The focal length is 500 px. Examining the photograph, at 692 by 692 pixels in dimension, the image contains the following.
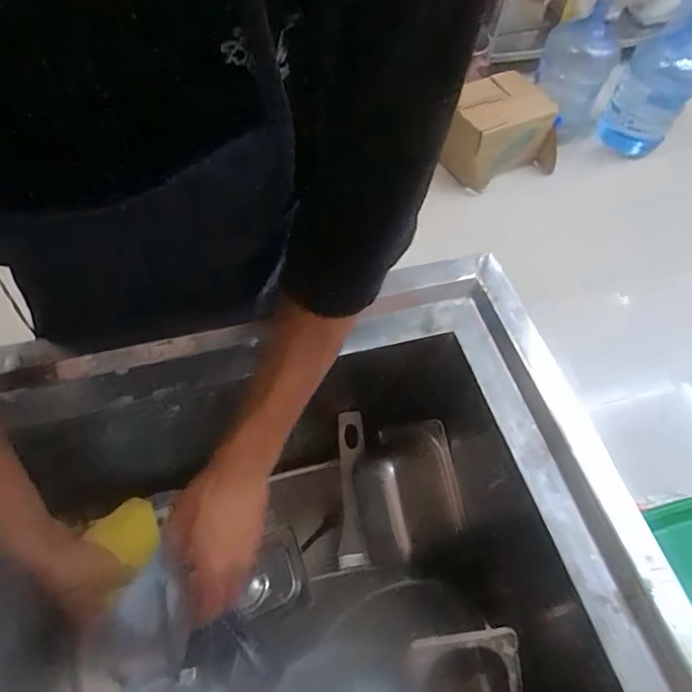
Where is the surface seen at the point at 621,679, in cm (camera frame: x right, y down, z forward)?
(21.4, 26.0, 37.9)

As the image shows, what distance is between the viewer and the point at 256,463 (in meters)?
0.387

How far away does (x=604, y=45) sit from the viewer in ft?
6.466

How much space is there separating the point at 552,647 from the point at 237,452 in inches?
13.90

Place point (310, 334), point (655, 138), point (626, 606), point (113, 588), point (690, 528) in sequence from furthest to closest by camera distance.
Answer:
point (655, 138), point (690, 528), point (113, 588), point (626, 606), point (310, 334)

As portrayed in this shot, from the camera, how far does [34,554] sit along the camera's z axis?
0.424 m

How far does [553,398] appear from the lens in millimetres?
491

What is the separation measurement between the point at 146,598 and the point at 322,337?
473mm

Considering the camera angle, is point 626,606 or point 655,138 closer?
point 626,606

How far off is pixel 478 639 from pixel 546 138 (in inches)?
78.34

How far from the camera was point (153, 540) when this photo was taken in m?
0.557

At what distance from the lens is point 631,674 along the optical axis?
379mm

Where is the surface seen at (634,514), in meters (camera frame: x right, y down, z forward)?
(0.251, 0.148, 0.429)

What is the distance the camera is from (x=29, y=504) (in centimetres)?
42.6

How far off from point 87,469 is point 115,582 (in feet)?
0.408

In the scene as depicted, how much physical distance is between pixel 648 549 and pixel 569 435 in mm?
111

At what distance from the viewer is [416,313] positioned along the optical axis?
54.0cm

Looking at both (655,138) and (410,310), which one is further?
(655,138)

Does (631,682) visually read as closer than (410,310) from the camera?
Yes

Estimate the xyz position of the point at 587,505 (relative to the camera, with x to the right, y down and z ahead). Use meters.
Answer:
(0.217, 0.144, 0.443)

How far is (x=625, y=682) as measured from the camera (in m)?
0.377

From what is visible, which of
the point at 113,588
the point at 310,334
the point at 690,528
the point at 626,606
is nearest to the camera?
the point at 310,334

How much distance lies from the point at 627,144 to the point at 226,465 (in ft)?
8.470
